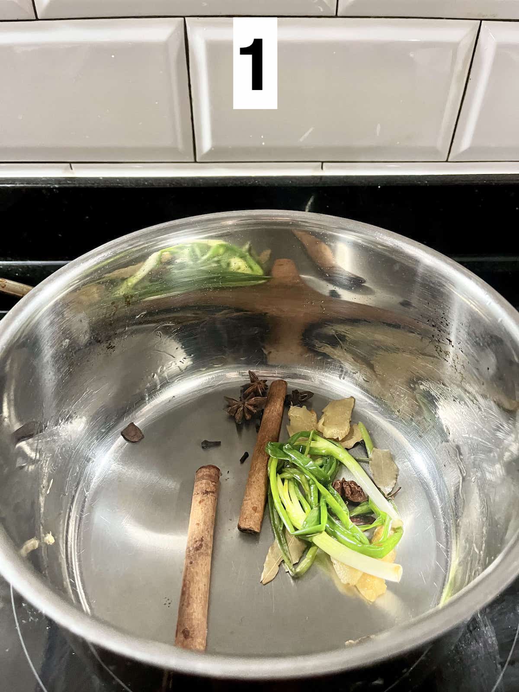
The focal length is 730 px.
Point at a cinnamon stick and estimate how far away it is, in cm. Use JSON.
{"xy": [197, 562], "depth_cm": 31.8}
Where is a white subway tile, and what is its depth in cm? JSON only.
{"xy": [336, 91], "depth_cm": 35.7}
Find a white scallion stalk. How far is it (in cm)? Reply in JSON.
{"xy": [339, 547], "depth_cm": 32.5}
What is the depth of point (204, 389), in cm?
40.6
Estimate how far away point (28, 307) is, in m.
0.324
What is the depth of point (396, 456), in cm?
37.1
